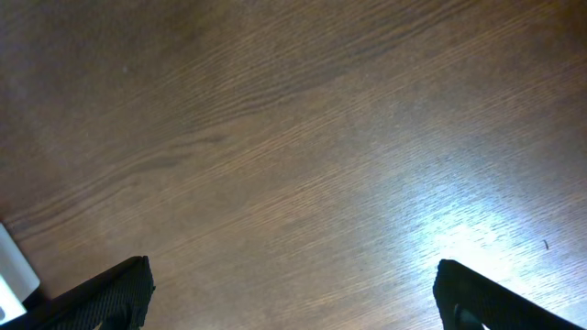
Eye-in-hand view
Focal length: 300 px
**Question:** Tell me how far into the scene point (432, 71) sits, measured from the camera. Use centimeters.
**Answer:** 25

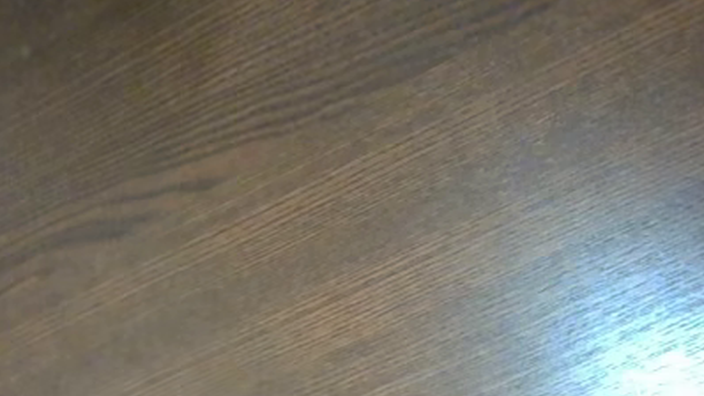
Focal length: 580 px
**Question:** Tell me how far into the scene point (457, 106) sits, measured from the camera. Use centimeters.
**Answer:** 26

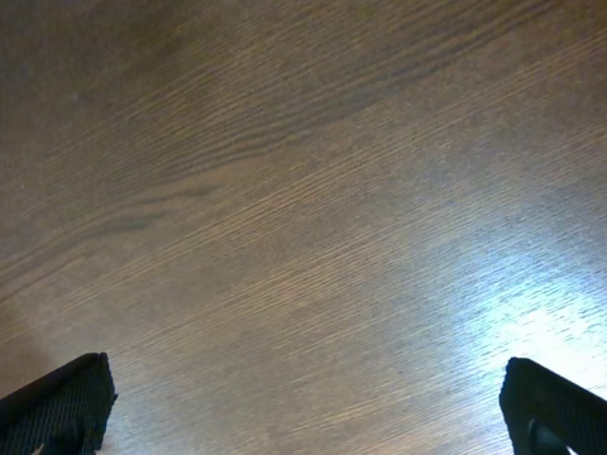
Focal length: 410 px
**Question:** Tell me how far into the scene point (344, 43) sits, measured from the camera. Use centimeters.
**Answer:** 25

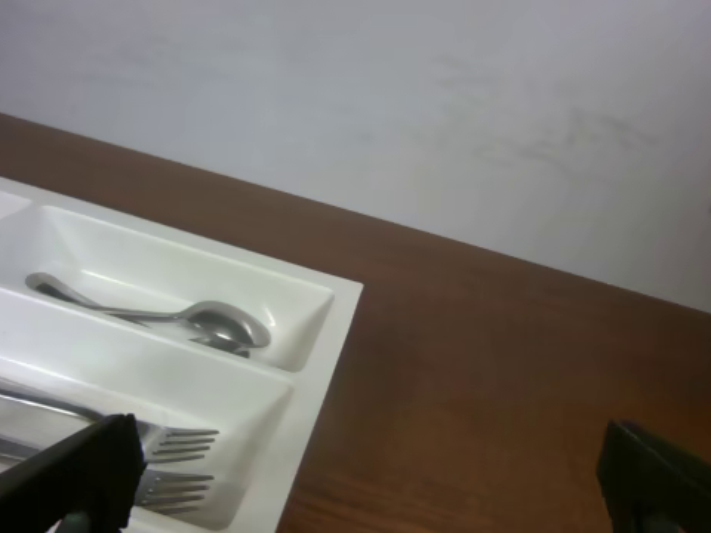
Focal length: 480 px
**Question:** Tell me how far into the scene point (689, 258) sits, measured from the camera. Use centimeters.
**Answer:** 59

